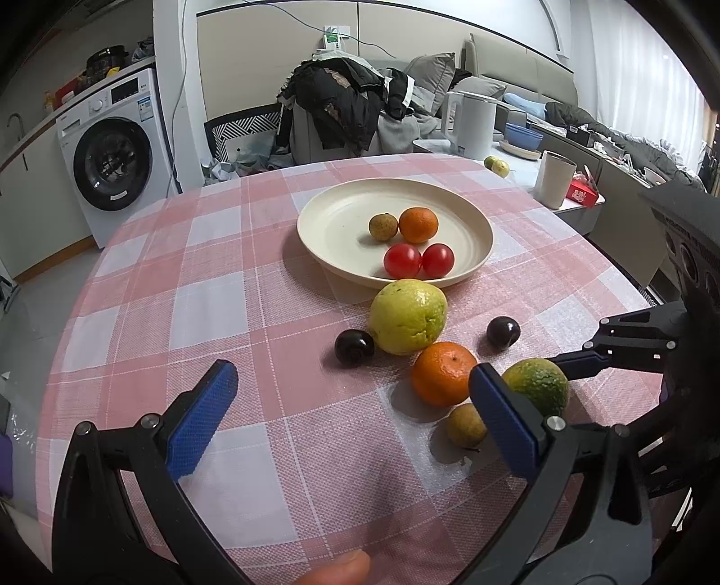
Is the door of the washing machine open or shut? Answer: The door of the washing machine is shut.
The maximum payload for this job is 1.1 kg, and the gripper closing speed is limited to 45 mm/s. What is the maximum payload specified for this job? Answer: The maximum payload specified is 1.1 kg.
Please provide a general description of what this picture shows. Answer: A wrist or gripper camera view shows a round table with a checked cloth, holding a plate and assorted fruit between dark gripper jaws with blue pads, in a lived-in room with a washing machine in the background.
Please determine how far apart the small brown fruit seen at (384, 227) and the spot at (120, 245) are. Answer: Roughly 16.8 inches in a straight line.
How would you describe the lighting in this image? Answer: The scene is brightly lit, with daylight coming through the pale curtain at the right.
